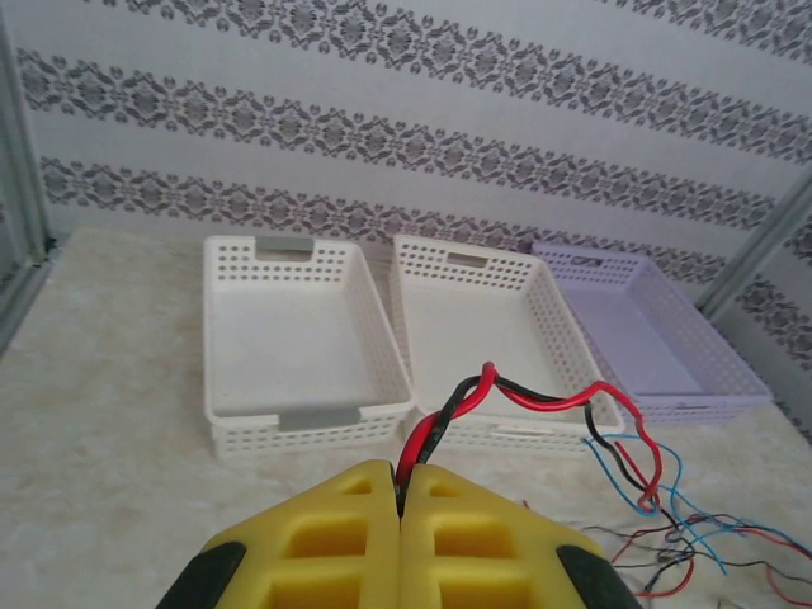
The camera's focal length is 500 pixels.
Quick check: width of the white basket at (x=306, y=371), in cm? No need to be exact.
23 centimeters.
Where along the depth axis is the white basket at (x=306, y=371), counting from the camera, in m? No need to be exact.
0.62 meters.
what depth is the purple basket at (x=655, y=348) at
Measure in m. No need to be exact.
0.85 meters.
